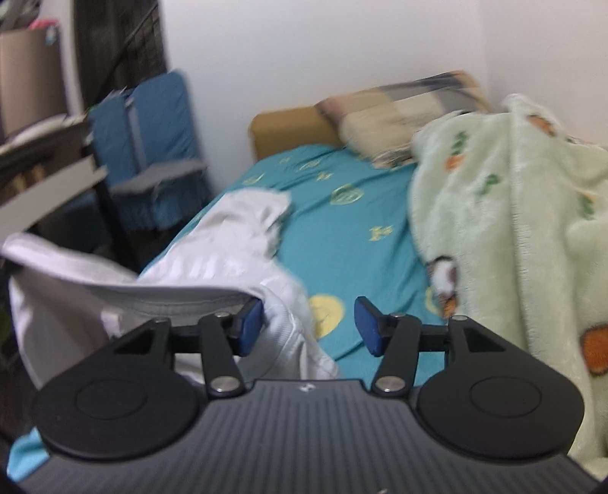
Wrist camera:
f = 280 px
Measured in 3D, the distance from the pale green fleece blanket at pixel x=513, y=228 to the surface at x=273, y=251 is 368 mm.
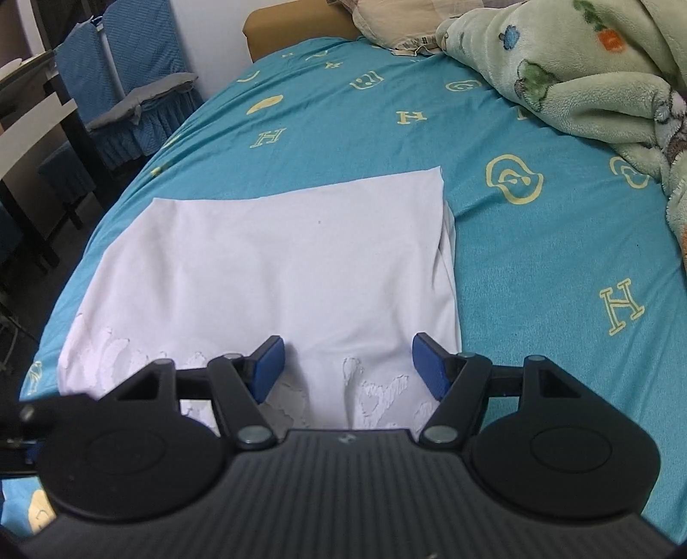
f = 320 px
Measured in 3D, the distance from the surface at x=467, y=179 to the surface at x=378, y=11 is 724 mm.
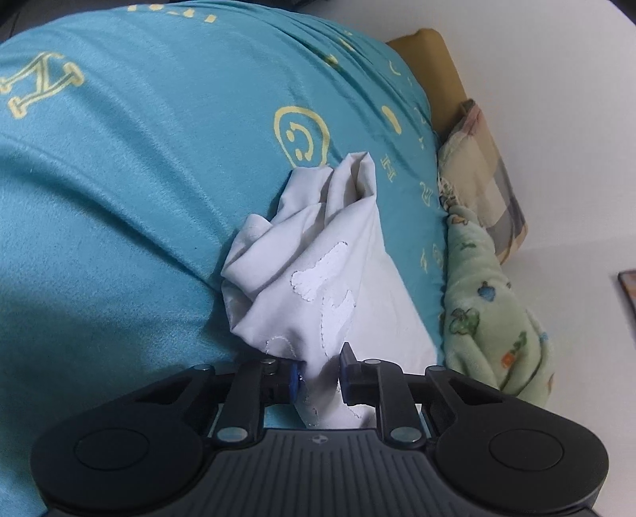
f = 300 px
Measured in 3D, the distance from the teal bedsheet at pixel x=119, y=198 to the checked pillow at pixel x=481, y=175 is 1085 mm.
